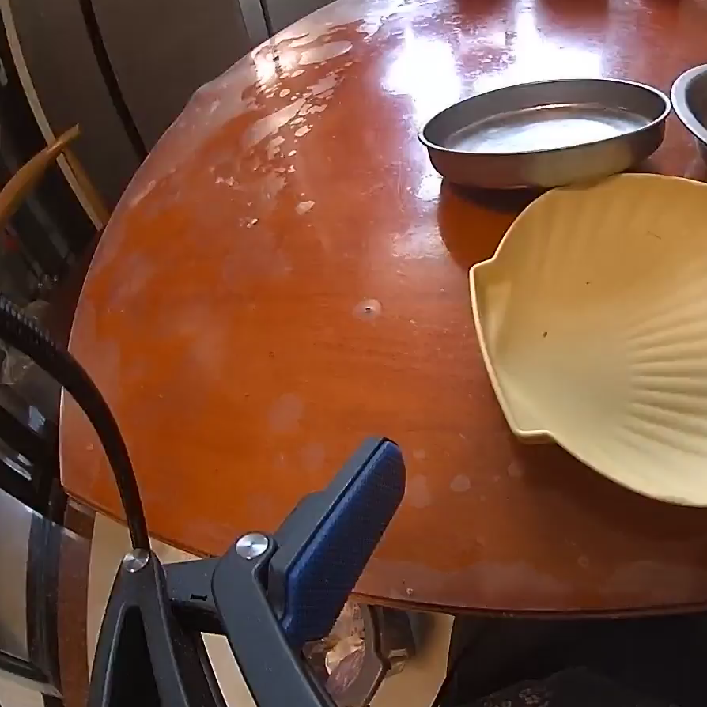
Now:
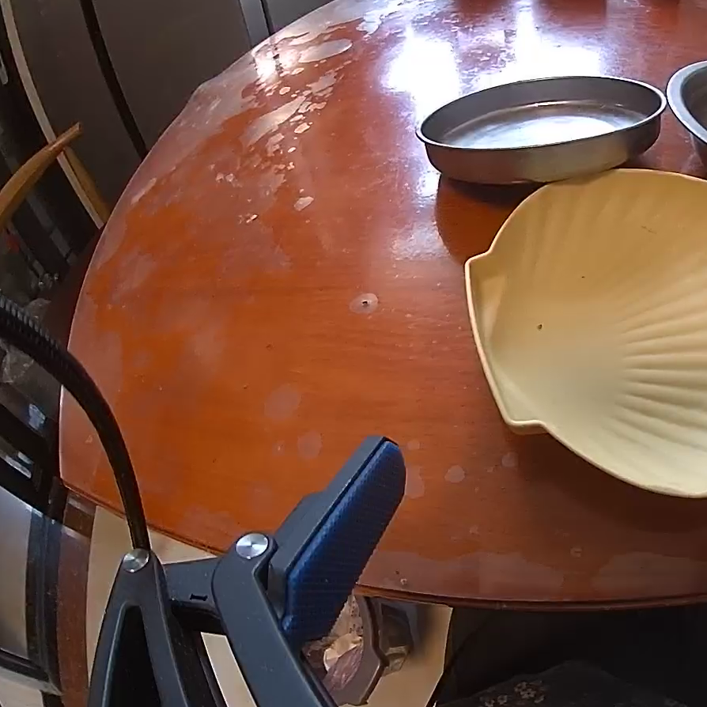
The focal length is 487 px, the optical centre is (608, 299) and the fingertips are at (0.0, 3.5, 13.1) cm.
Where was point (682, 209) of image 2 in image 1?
[687, 215]
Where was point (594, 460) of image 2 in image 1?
[601, 470]
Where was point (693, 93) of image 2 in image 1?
[698, 96]
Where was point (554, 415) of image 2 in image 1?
[562, 424]
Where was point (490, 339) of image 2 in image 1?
[496, 347]
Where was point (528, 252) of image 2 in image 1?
[533, 258]
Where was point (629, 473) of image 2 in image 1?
[636, 482]
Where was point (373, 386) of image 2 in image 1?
[377, 395]
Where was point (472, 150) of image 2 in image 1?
[475, 154]
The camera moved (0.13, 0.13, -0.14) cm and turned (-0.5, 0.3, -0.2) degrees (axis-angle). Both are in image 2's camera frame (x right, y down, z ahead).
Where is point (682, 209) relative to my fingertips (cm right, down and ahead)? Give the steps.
Same point in image 1: (687, 215)
Lens distortion: small
Without the rotation = (687, 215) rotated by (0.5, -0.3, 0.2) degrees = (685, 211)
Parallax in x = 685 − 682 = 3 px, too small to triangulate
Depth ≈ 22.3 cm
Right of the camera = (x − centre x) × depth / focal length = (682 − 608) × 22.3 / 487 = 3.4 cm
Down from the camera = (y − centre y) × depth / focal length = (209 − 299) × 22.3 / 487 = -4.1 cm
From the fingertips = (right, down, depth) − fingertips = (3.4, -4.1, 22.3) − (0.0, 3.5, 13.1) = (3.4, -7.6, 9.2) cm
Between the fingers? no
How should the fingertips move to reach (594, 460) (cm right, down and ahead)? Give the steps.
Same point in image 1: (601, 470)
Lens distortion: small
Without the rotation = (601, 470) rotated by (0.5, -0.3, 0.2) degrees = (598, 465)
Parallax in y = 465 − 460 = 5 px, too small to triangulate
Depth ≈ 13.9 cm
Right of the camera ≈ -0.4 cm
Down from the camera ≈ 4.8 cm
From the fingertips = (right, down, depth) − fingertips = (-0.4, 4.8, 13.9) − (0.0, 3.5, 13.1) = (-0.4, 1.3, 0.8) cm
Between the fingers? maybe
